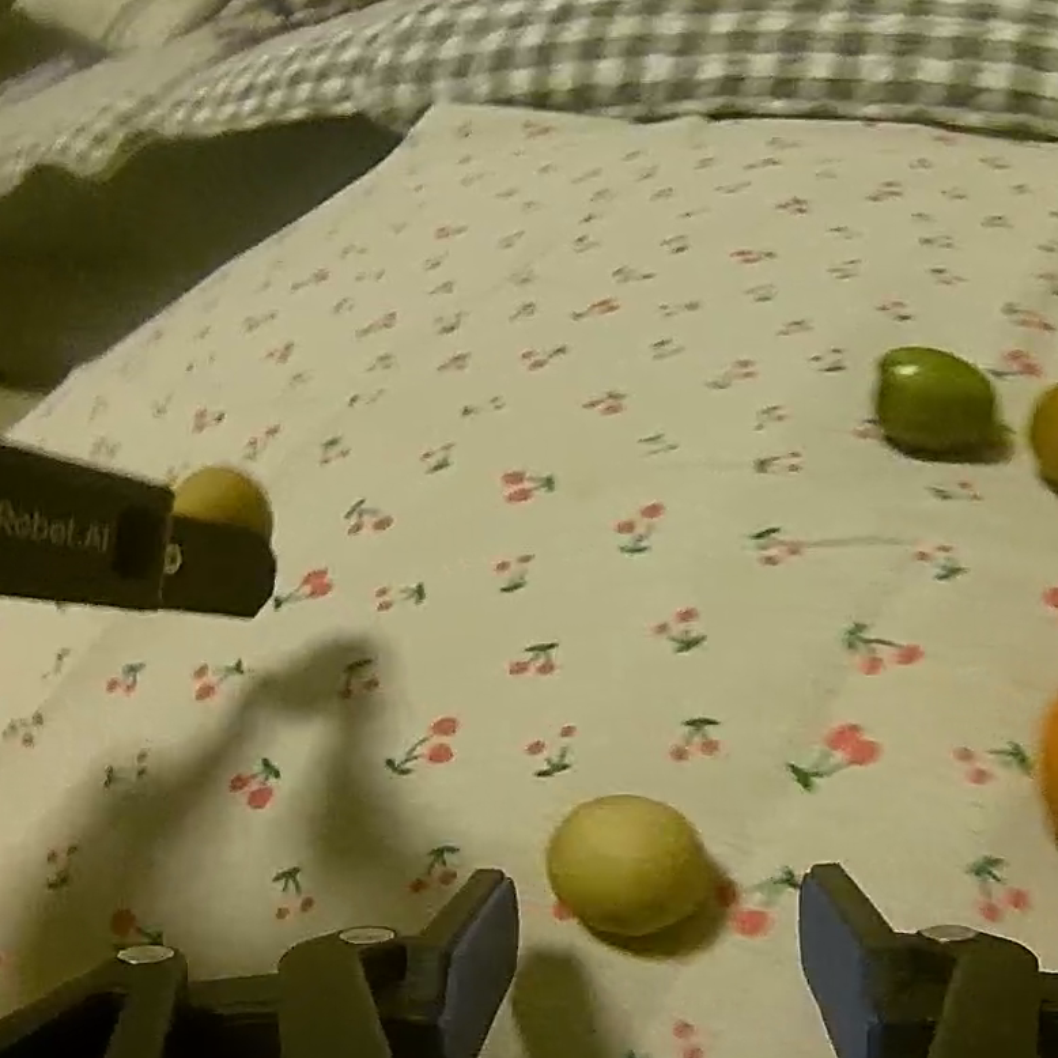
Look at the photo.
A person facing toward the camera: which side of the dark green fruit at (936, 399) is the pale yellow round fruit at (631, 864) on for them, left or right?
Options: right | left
right
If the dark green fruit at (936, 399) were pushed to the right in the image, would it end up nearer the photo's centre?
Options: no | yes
no
